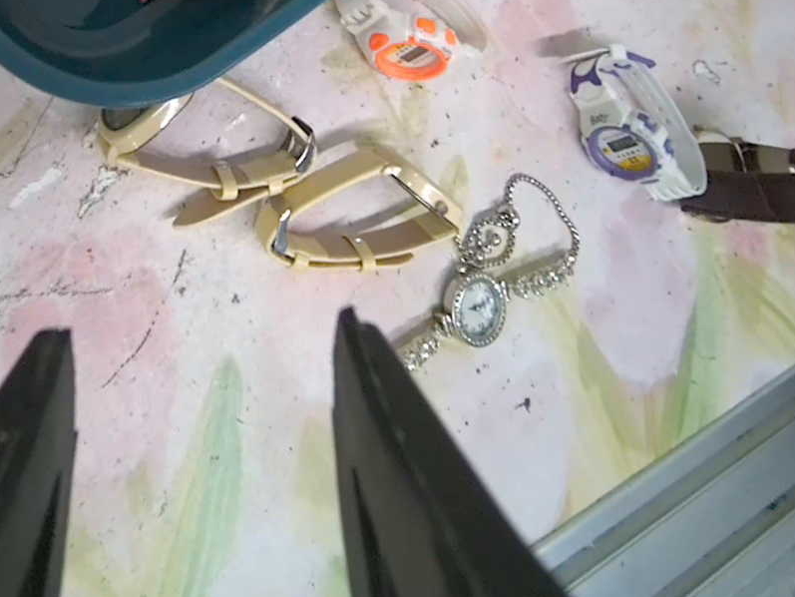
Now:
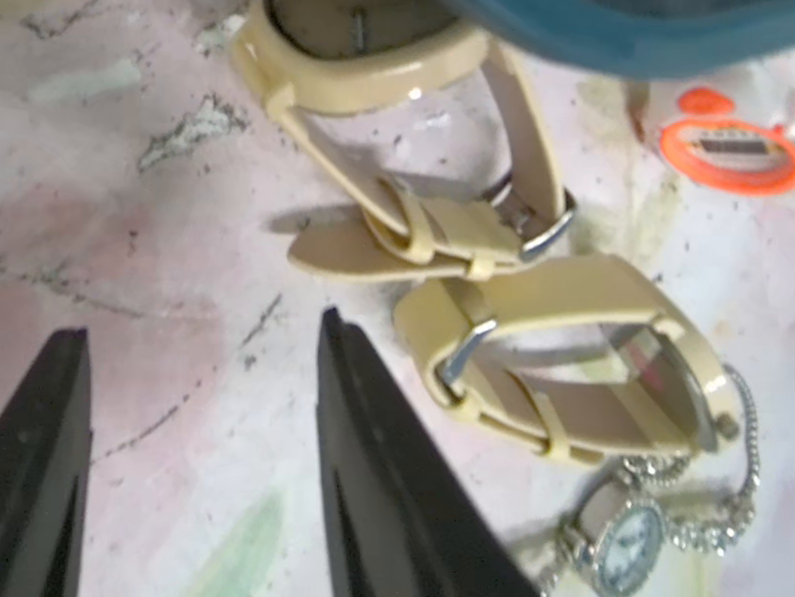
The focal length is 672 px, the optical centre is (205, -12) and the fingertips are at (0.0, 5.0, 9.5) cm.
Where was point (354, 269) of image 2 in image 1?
[205, 217]
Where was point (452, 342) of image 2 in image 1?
[274, 231]
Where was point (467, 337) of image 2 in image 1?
[279, 225]
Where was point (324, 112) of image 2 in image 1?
[145, 150]
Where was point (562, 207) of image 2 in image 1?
[305, 136]
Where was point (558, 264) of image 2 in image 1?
[328, 165]
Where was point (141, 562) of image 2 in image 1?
[164, 418]
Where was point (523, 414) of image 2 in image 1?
[342, 253]
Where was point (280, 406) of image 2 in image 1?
[211, 308]
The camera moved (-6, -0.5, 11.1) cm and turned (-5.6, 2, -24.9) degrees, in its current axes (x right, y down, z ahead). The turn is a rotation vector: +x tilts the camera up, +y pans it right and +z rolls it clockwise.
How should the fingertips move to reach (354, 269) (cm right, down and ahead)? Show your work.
Match in image 1: (205, 217)
Lens distortion: small
With the camera's turn undone = (205, 217) rotated by (5.6, -2, 24.9) degrees = (102, 123)
Disparity in x = 102 − 354 = -252 px
Pixels from centre = 102 − 205 = -103 px
Depth = (focal length × move right − pixels from centre × move ahead) / disparity = (672 × (-6) − (-103) × 11.1) / (-252) = (-4032 − (-1143.3)) / (-252) = -2888.7 / (-252) = 11.5 cm
Right of the camera ≈ 2.6 cm
Down from the camera ≈ 4.5 cm
From the fingertips = (right, down, depth) − fingertips = (2.6, 4.5, 11.5) − (0.0, 5.0, 9.5) = (2.6, -0.5, 2.0) cm
If I closed now, would that point be between the fingertips? no
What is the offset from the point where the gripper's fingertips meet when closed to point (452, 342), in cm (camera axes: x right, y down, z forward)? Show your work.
Match in image 1: (274, 231)
Lens distortion: small
With the camera's turn undone = (274, 231) rotated by (5.6, -2, 24.9) degrees = (158, 162)
Disparity in x = 158 − 452 = -294 px
Pixels from centre = 158 − 205 = -47 px
Depth = (focal length × move right − pixels from centre × move ahead) / disparity = (672 × (-6) − (-47) × 11.1) / (-294) = (-4032 − (-521.7)) / (-294) = -3510.3 / (-294) = 11.9 cm
Right of the camera ≈ 4.4 cm
Down from the camera ≈ 5.9 cm
From the fingertips = (right, down, depth) − fingertips = (4.4, 5.9, 11.9) − (0.0, 5.0, 9.5) = (4.4, 0.9, 2.4) cm
If I closed now, would that point be between the fingertips? no
